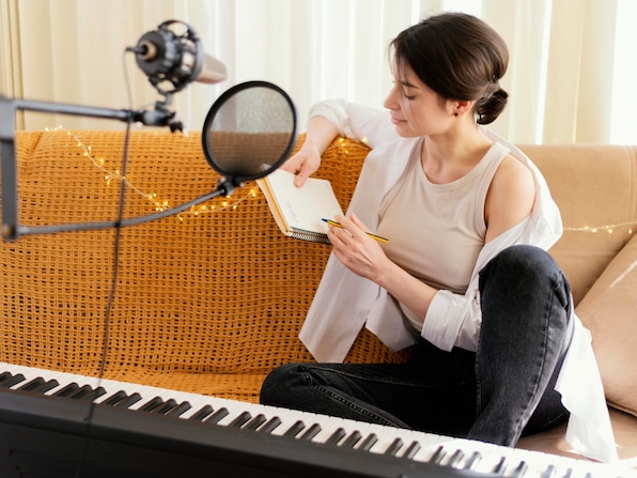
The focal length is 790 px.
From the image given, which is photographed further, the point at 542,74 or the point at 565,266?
the point at 542,74

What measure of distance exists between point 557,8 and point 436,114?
2.65 feet

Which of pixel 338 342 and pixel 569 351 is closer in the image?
pixel 569 351

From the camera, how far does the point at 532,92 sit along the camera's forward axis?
7.22ft

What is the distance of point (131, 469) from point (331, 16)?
1.70m

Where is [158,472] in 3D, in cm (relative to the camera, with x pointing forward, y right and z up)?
(100, -20, -29)

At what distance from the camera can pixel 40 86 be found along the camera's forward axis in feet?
8.90

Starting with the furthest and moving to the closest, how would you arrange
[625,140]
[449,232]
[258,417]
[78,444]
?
1. [625,140]
2. [449,232]
3. [258,417]
4. [78,444]

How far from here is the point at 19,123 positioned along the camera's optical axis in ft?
9.00

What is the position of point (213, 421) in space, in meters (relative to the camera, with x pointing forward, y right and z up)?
(1.21, -0.16, -0.28)

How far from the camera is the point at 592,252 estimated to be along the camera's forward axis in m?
1.70

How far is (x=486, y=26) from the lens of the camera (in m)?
1.56

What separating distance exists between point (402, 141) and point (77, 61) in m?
1.42

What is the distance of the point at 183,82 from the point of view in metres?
0.80

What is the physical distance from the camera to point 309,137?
5.90ft

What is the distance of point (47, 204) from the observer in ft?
5.89

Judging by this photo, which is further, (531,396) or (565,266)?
(565,266)

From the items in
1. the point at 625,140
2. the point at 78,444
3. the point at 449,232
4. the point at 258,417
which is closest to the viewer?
the point at 78,444

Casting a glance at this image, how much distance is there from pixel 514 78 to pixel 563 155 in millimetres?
541

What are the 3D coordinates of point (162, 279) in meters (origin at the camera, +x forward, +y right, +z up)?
(1.78, -0.35, -0.09)

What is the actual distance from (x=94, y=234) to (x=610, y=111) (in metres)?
1.39

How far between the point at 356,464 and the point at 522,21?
5.29ft

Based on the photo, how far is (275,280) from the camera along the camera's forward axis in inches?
69.7
